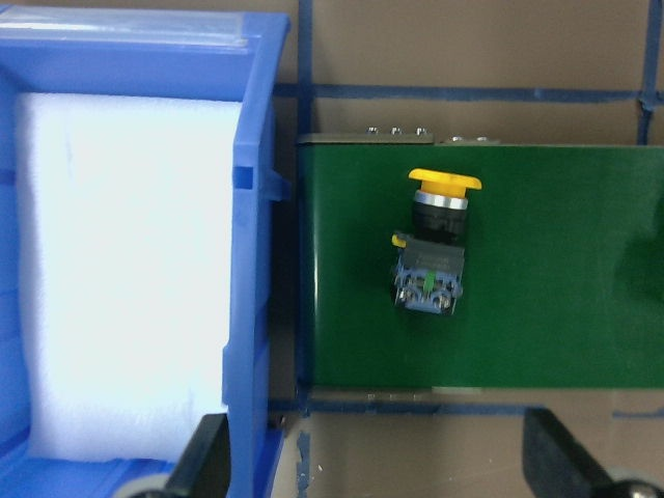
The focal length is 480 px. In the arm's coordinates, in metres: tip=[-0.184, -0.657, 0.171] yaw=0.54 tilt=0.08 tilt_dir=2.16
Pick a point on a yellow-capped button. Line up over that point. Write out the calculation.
Yellow-capped button: pixel (435, 250)
Going straight down, the gripper lands at: (358, 339)
Gap right in the image ≈ 0.045 m
Gap up in the image ≈ 0.052 m
Image right, in the arm's axes = (cos(yaw), sin(yaw)) = (cos(0.54), sin(0.54)) = (0.858, 0.514)
Image up, in the arm's axes = (-sin(yaw), cos(yaw)) = (-0.514, 0.858)
Move = gap right * image right + gap up * image up = 0.045 * (0.858, 0.514) + 0.052 * (-0.514, 0.858) = (0.012, 0.068) m
New position = tip + move = (-0.184, -0.657) + (0.012, 0.068) = (-0.172, -0.589) m
Length of the move = sqrt(0.012^2 + 0.068^2) = 0.069 m
Lined up before moving (within 0.02 m)? 0.069 >= 0.02, so no
